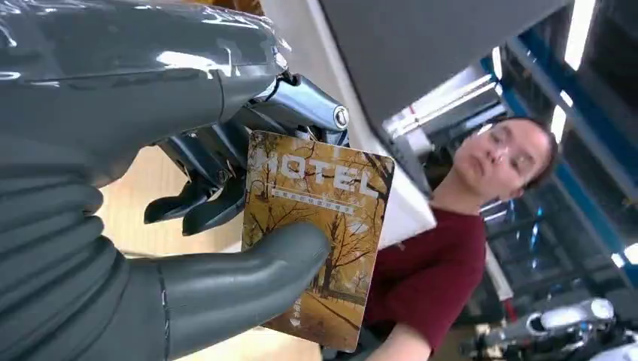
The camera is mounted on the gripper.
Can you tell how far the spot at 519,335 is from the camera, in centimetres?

The spot at 519,335 sits about 151.1 centimetres away.

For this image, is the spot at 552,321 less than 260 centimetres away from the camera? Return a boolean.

true

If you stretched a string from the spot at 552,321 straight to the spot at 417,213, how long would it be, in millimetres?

It's about 1493 millimetres.

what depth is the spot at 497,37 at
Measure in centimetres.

Estimated at 32.8 centimetres.

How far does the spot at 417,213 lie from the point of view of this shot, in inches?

It's 17.3 inches away.

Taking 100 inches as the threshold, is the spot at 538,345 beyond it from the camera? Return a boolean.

false

